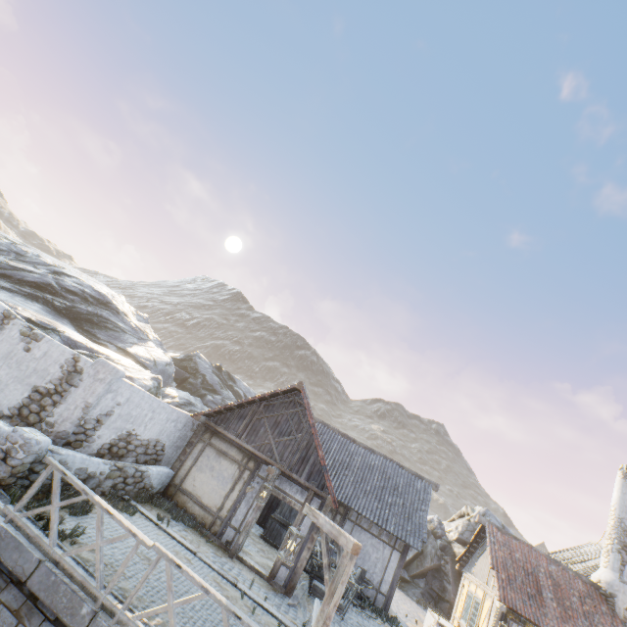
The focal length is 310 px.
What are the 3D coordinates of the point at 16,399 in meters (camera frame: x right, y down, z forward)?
(-7.97, 2.30, 8.41)

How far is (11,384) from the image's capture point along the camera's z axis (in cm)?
860

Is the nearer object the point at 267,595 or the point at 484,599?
the point at 267,595

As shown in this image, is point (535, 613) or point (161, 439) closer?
point (161, 439)

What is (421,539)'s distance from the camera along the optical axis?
46.8 feet

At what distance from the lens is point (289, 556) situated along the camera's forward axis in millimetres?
6207

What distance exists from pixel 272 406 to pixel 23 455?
7367 millimetres

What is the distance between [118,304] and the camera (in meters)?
24.4

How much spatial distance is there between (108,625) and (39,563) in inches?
67.4

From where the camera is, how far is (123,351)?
810 inches

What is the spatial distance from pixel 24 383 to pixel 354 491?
13963 mm

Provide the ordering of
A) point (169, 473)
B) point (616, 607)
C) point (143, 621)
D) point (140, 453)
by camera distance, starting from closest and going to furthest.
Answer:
1. point (143, 621)
2. point (140, 453)
3. point (169, 473)
4. point (616, 607)

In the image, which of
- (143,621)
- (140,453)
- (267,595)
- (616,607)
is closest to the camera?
(143,621)

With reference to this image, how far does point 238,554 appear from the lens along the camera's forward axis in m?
10.5

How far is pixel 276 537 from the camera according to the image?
1400 centimetres

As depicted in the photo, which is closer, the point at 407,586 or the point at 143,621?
the point at 143,621

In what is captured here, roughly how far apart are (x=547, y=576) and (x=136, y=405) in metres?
20.1

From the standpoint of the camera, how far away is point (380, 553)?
48.0 ft

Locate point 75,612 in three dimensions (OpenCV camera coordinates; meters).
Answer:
(-4.00, 5.04, 5.28)

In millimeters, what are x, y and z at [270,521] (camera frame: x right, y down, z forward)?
(-1938, 9468, 14258)

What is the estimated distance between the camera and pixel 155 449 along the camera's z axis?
36.6 ft

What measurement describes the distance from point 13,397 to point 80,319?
13.8 metres

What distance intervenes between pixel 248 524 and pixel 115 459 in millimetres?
4831
